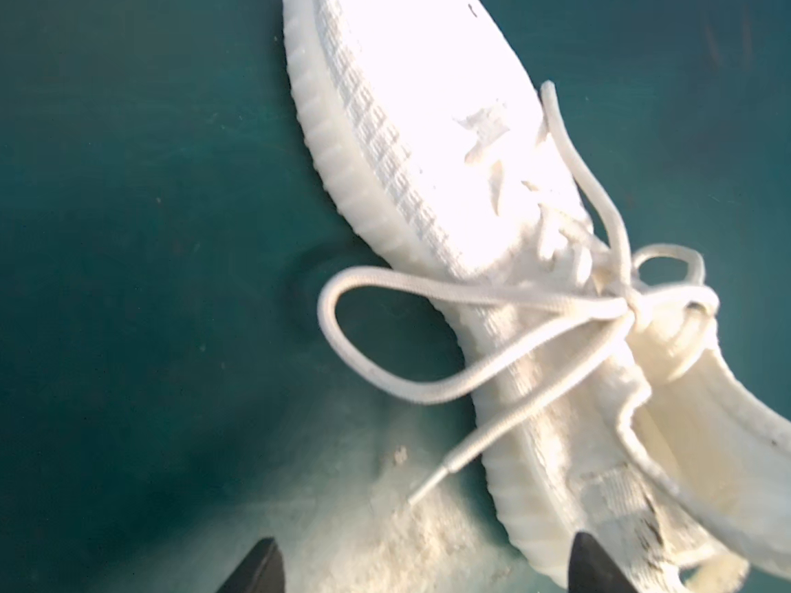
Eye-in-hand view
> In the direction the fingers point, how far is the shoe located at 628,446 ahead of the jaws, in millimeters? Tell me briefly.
31 millimetres or so.
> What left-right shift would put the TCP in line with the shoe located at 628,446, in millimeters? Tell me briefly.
Best guess: 57 millimetres right.
